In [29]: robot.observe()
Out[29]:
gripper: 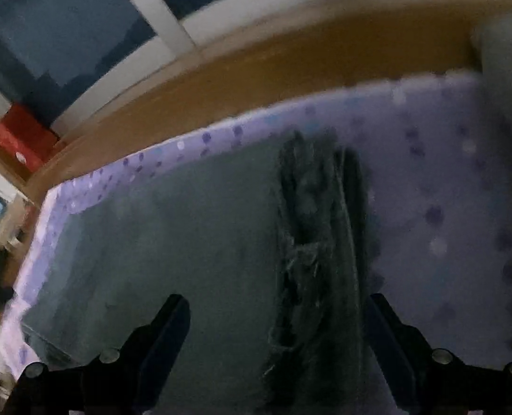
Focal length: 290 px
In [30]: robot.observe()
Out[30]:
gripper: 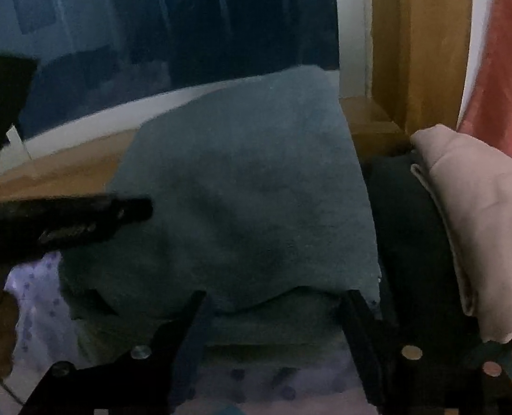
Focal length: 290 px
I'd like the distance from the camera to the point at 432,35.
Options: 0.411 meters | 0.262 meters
0.262 meters
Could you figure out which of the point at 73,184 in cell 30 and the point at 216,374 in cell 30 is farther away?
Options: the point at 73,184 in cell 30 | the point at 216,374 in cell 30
the point at 73,184 in cell 30
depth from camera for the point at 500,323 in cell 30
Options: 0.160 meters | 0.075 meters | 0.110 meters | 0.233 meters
0.110 meters
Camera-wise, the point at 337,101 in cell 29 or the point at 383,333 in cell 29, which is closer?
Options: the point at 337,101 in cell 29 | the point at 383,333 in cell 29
the point at 383,333 in cell 29
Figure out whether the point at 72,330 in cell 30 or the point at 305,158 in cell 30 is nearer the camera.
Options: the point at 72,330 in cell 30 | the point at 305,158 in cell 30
the point at 305,158 in cell 30
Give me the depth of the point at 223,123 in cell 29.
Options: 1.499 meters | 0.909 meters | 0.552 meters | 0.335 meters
0.335 meters
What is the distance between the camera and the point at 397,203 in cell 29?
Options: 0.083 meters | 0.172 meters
0.172 meters
